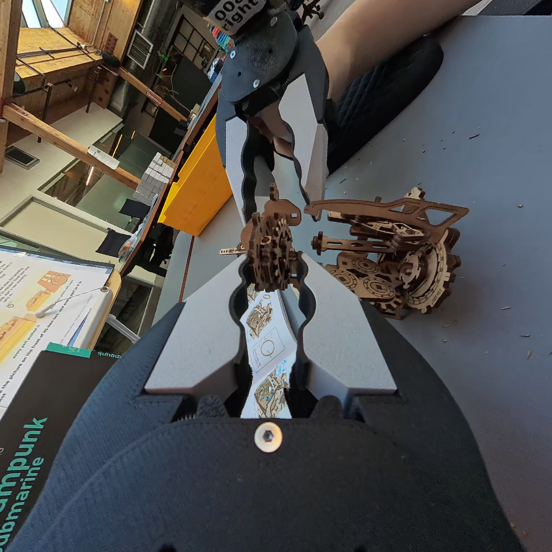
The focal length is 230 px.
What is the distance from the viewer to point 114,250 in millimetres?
2802

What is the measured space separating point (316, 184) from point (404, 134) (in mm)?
129

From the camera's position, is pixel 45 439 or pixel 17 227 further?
pixel 17 227

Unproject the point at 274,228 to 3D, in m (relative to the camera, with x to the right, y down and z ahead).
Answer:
(-0.001, -0.027, 0.133)

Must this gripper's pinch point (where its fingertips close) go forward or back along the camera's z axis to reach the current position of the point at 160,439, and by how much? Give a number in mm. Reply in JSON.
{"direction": "back", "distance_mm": 103}

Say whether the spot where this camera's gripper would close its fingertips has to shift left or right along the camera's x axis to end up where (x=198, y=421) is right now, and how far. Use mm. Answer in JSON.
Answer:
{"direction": "left", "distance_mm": 17}

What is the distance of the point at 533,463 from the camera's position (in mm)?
94

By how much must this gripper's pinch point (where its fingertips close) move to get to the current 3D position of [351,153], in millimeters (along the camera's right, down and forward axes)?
(87, -126, 113)

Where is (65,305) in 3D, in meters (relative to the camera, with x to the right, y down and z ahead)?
(-0.353, 0.049, 0.388)

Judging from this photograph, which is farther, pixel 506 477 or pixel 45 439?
pixel 45 439

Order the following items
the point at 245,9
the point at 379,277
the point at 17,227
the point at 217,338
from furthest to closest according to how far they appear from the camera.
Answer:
the point at 17,227
the point at 245,9
the point at 379,277
the point at 217,338

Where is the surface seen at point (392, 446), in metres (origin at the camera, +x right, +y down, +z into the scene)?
(0.024, 0.036, 0.049)

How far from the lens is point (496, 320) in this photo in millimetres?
120

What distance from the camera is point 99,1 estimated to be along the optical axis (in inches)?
193.93

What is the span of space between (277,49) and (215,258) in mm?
347

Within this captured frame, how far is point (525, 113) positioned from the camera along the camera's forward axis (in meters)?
0.15

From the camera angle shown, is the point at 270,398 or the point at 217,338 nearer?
the point at 217,338

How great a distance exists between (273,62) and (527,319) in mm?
227

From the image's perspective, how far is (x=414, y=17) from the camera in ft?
0.72

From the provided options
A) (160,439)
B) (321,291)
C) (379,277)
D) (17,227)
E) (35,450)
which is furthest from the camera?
(17,227)

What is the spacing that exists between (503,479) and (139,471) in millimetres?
143

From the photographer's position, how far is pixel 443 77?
0.21 m

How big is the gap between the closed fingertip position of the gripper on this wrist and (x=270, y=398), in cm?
12.3

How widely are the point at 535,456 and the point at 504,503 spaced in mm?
23

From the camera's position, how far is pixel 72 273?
1.399ft

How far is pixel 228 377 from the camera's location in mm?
70
